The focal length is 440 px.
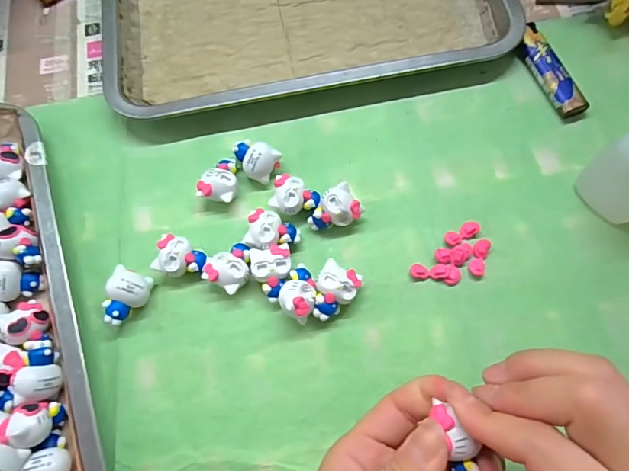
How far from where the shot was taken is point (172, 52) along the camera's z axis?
1.148 ft

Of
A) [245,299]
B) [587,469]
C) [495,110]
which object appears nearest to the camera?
[587,469]

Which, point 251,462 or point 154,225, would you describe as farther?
point 154,225

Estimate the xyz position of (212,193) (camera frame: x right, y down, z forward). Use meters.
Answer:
(-0.067, -0.027, 0.291)

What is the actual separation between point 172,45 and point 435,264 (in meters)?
0.27

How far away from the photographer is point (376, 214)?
0.971 ft

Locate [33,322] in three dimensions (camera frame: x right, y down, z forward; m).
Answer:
(-0.169, 0.052, 0.264)

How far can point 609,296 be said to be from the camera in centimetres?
26.8

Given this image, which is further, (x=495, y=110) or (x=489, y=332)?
(x=495, y=110)

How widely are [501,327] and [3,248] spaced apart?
30.8cm

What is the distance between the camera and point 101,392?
0.876 feet

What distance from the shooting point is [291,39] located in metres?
0.35

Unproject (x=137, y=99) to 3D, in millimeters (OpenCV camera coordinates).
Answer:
(-133, -102, 331)

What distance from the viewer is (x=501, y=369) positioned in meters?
0.17

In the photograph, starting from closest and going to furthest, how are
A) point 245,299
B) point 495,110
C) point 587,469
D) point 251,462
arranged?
point 587,469
point 251,462
point 245,299
point 495,110

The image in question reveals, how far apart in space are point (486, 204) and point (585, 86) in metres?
0.12

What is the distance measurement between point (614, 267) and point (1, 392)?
14.68 inches

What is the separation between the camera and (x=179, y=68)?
0.34m

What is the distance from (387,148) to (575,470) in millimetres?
221

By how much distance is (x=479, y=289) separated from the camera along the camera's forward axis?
0.27 metres

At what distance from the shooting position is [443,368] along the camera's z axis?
0.26 metres

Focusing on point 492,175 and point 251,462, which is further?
point 492,175
